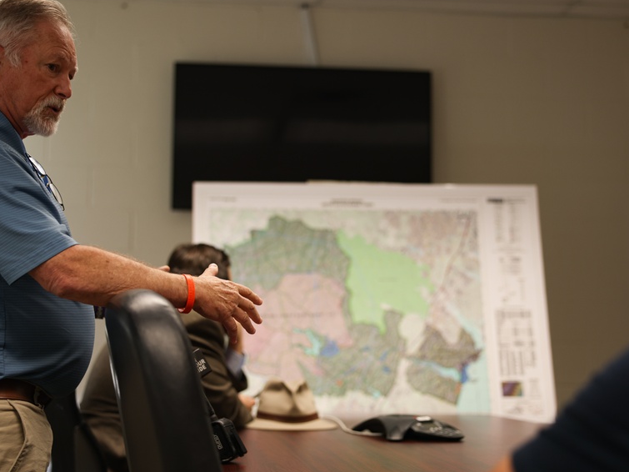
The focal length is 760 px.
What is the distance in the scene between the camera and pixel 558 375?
4.04 meters

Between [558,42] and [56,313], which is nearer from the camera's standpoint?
[56,313]

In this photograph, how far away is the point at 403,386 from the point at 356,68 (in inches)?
68.0

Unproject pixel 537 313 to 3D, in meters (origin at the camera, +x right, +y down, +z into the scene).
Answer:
(0.98, 0.34, 3.41)

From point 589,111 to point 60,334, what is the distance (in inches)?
139

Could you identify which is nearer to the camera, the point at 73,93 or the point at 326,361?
the point at 326,361

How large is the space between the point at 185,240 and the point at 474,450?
235 centimetres

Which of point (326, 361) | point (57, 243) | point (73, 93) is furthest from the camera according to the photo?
point (73, 93)

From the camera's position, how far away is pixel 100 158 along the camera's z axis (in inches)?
148

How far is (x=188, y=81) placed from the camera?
3.83m

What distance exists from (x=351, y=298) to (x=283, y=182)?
2.72 feet

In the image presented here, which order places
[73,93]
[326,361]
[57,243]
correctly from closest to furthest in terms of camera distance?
[57,243] → [326,361] → [73,93]

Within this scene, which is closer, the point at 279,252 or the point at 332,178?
the point at 279,252

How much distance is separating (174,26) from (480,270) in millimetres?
1964

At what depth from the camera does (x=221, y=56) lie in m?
3.93

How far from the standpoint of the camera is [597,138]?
4.22 meters

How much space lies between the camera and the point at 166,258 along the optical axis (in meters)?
3.77

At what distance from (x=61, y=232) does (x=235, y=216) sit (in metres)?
2.00

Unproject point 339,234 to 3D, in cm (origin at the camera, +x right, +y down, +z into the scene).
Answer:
(11, -1, 338)

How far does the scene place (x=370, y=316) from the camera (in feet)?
10.7

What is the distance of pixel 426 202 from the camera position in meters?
3.49

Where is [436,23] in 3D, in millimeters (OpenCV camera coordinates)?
(652, -1140, 4154)

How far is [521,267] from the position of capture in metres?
3.47
